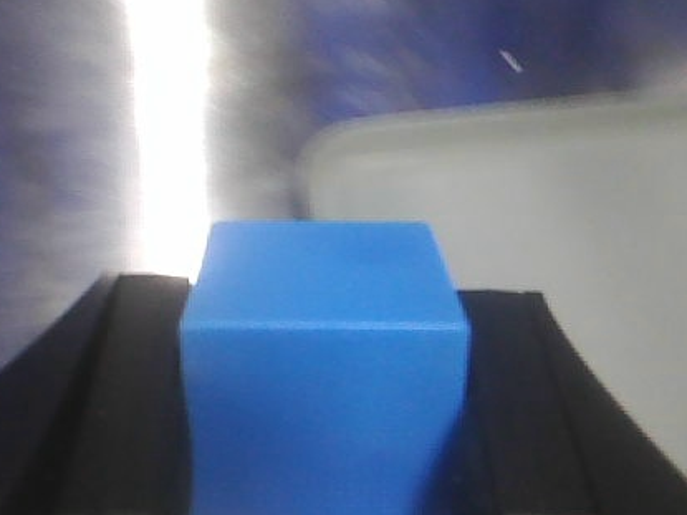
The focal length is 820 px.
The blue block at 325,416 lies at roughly 10 cm from the camera.
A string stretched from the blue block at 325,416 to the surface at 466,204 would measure 25 cm.
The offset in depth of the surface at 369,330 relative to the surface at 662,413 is -23 cm.
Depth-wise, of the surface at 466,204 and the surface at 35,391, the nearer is the surface at 35,391.
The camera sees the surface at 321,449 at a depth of 10 cm.
